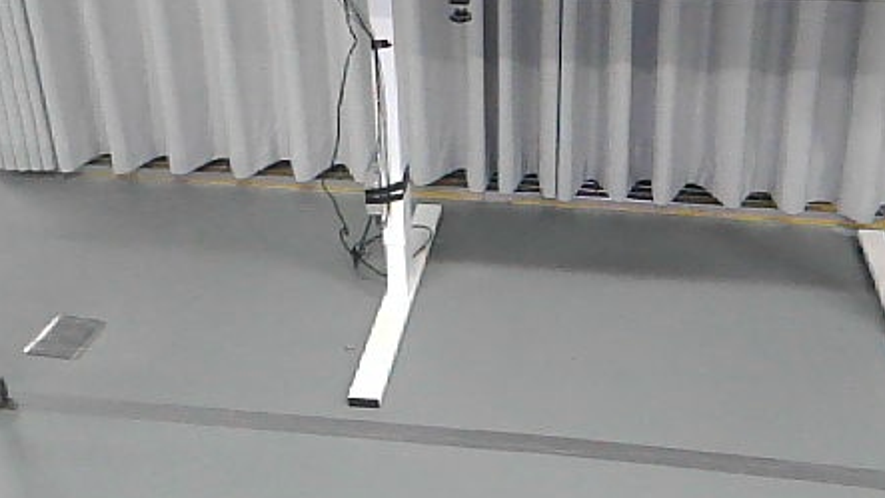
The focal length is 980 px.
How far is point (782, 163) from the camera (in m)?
2.328
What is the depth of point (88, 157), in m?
2.626
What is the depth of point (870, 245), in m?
2.296
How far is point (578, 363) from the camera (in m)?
1.961
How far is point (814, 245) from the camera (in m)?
2.320
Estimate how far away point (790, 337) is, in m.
2.043
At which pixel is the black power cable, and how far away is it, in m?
(356, 31), 2.280 m
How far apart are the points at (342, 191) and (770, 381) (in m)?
1.146
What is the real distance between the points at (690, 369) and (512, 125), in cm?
73.0
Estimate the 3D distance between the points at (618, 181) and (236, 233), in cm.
93.3
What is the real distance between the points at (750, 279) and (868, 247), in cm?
30.6
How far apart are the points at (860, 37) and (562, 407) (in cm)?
104.9
